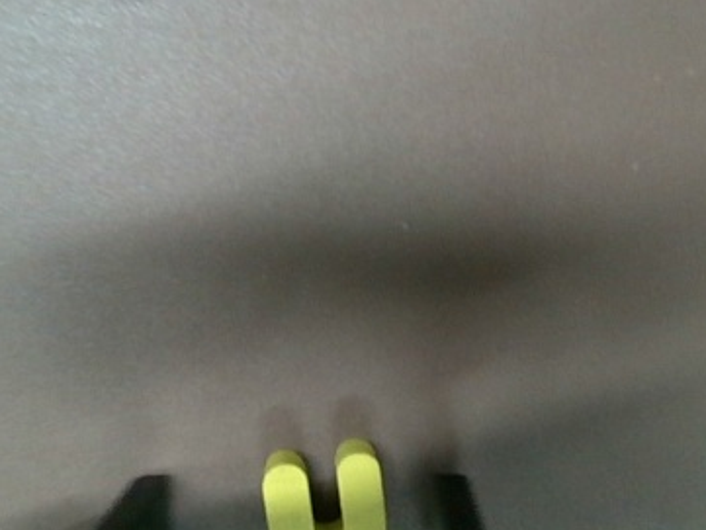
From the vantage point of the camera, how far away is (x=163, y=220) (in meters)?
0.15

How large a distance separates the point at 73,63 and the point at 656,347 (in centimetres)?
13.2

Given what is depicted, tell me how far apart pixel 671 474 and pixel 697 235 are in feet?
0.17

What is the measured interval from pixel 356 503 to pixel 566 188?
0.08m

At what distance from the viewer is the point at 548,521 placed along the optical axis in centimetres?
16.6

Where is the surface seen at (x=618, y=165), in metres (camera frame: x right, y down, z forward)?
(0.055, -0.021, 0.155)

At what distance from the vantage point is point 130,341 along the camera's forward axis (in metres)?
0.15

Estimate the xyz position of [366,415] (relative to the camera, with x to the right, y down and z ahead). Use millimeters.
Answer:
(3, 31, 158)

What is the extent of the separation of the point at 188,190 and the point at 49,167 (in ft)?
0.09

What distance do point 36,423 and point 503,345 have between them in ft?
0.31

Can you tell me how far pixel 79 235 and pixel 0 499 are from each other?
0.06 meters

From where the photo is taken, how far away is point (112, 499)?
15.6cm

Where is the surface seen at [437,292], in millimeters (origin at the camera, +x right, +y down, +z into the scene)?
(17, 5, 156)

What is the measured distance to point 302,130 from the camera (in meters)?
0.15

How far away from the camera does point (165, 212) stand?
14.8 cm

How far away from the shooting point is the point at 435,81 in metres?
0.15

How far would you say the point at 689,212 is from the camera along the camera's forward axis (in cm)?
15.8

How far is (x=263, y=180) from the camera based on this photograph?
149mm
